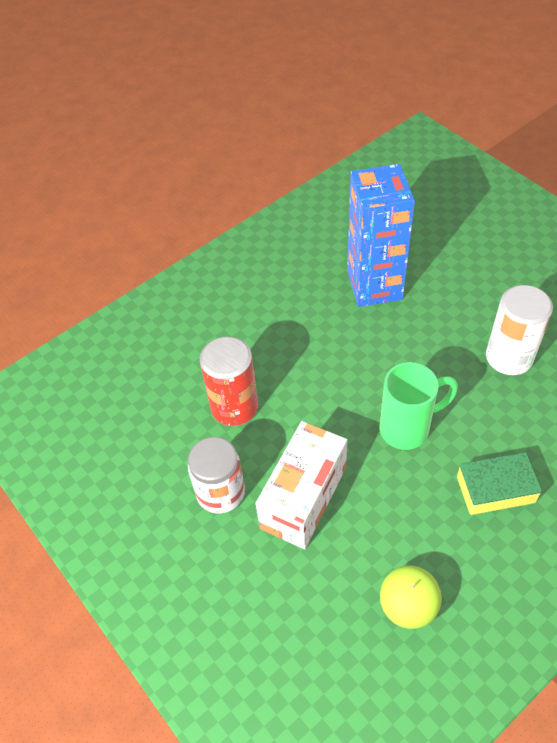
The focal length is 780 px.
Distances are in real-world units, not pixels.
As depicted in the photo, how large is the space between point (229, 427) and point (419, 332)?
31.4 centimetres

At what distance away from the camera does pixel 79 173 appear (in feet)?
9.214

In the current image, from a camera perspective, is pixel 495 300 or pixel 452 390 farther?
pixel 495 300

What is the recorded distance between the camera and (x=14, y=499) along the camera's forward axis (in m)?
1.012

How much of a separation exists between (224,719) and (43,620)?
1.170 meters

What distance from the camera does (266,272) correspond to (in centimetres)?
121.8

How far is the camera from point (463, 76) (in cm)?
302.4

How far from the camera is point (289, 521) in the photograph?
903mm

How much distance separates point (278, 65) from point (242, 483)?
2556mm

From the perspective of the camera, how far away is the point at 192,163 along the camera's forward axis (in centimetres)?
280.9

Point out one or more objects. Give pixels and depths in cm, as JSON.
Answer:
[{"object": "can", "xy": [518, 329], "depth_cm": 99.9}, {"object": "box", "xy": [378, 234], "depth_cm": 104.8}]

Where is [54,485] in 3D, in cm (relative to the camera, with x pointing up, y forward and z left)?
(-15.0, 102.1, 29.6)

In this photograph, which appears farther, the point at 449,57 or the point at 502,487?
the point at 449,57

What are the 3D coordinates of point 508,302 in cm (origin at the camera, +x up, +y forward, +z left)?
(8.9, 100.3, -29.8)

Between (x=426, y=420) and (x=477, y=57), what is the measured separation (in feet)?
8.398

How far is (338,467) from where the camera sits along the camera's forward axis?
96.3 cm

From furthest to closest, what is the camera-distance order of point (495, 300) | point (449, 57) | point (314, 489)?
1. point (449, 57)
2. point (495, 300)
3. point (314, 489)

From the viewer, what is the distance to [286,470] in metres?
0.930
